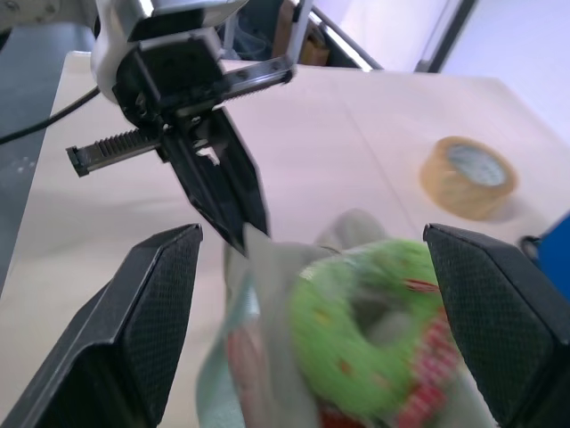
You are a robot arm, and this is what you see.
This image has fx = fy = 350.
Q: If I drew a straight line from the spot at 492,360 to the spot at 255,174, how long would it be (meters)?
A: Roughly 0.12 m
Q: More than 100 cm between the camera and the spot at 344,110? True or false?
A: False
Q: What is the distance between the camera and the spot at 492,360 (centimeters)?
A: Roughly 7 cm
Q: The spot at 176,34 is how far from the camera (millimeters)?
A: Roughly 153 mm
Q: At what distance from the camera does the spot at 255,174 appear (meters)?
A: Roughly 0.16 m
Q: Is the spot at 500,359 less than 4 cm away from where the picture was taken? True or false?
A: False
